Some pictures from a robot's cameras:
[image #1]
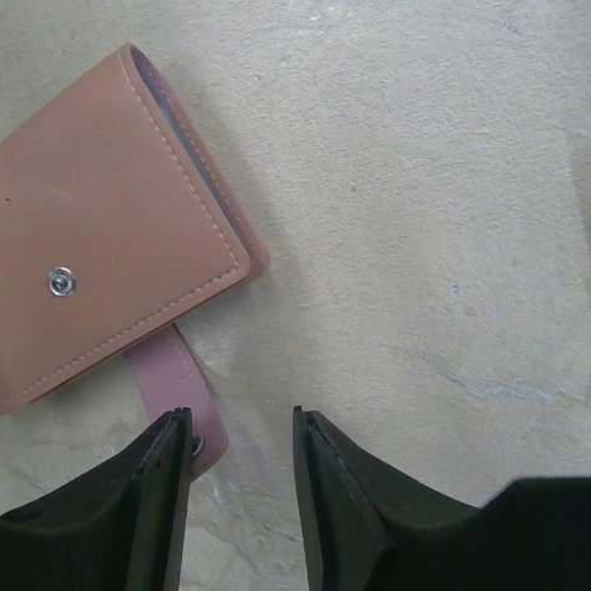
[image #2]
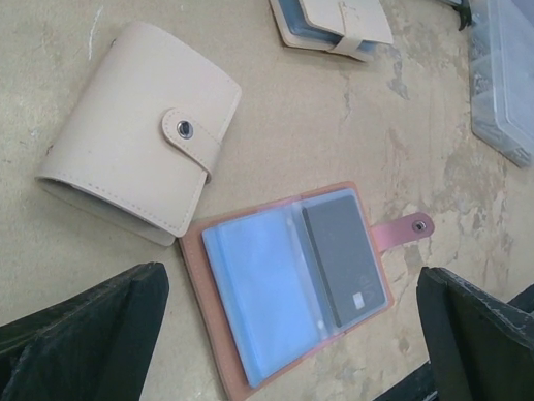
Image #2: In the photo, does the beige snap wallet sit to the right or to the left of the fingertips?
left

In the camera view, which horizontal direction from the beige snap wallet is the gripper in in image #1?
right

